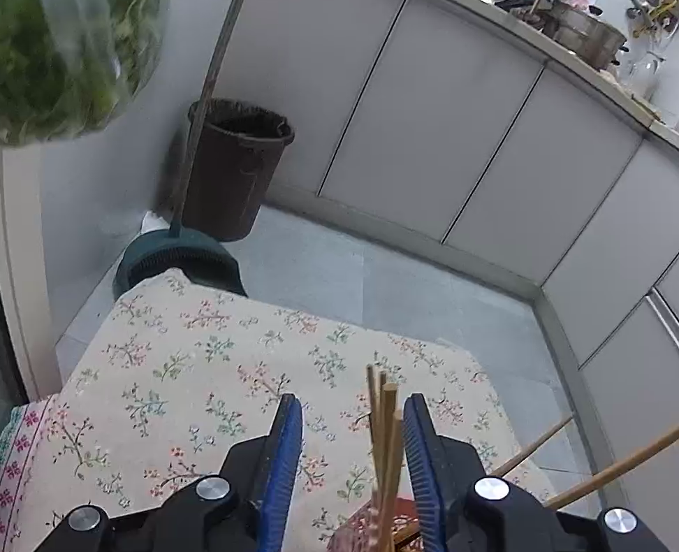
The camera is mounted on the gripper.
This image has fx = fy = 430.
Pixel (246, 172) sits 938 millimeters from the camera.
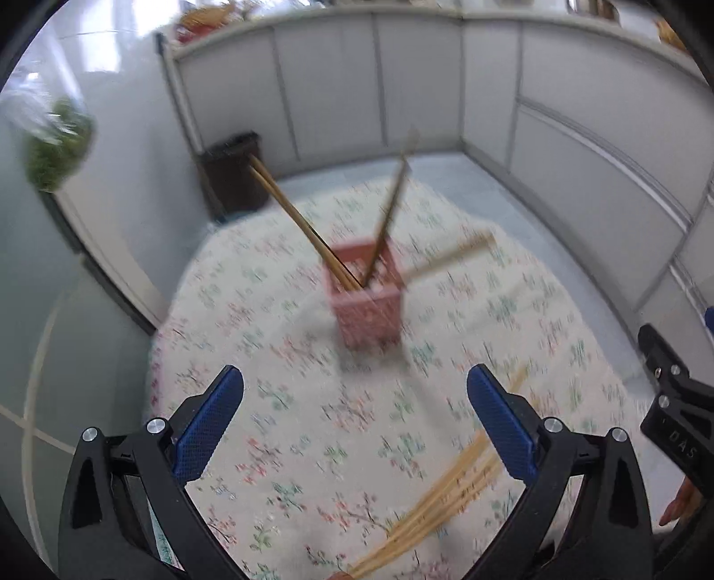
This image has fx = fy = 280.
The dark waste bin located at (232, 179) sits 867 millimeters from the camera.
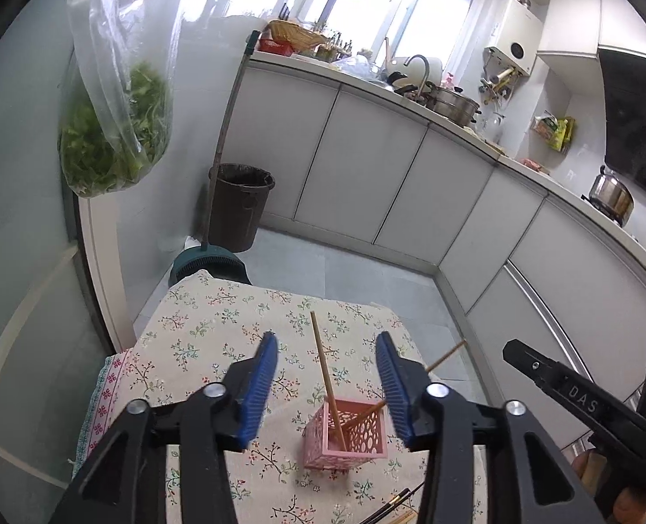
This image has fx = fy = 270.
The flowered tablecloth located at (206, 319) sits 429 millimeters from the camera.
